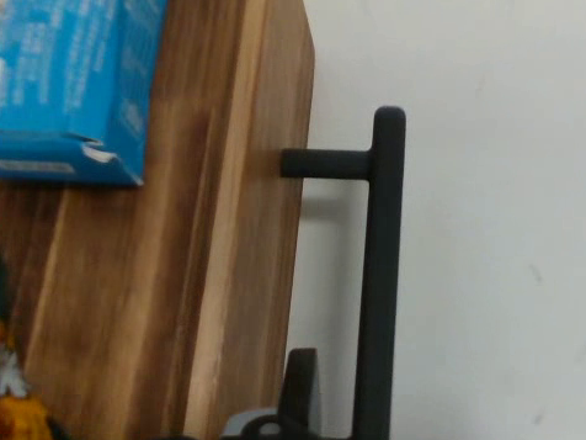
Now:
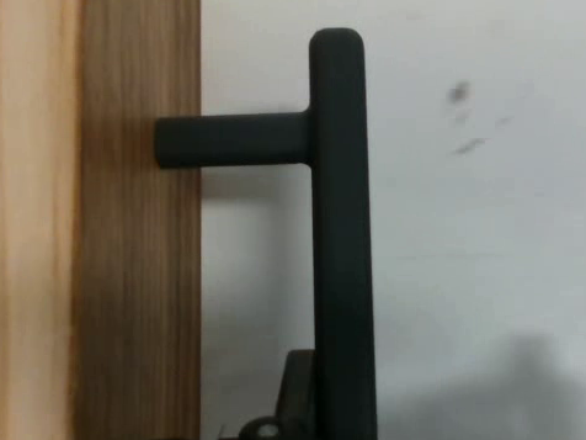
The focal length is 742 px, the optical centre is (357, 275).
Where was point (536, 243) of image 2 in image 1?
out of view
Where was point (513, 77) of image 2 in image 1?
out of view
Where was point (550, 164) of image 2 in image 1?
out of view
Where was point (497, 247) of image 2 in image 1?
out of view
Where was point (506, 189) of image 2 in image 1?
out of view
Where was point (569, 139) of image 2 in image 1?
out of view
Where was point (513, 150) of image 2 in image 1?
out of view
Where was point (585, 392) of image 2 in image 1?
out of view
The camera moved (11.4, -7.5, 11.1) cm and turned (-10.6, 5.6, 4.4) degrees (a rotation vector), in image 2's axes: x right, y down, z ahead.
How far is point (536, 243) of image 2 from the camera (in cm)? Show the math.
Match in image 1: out of view, so can't triangulate
Depth ~ 25.3 cm
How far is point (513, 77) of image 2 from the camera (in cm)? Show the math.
Match in image 1: out of view, so can't triangulate
Depth ~ 26.2 cm
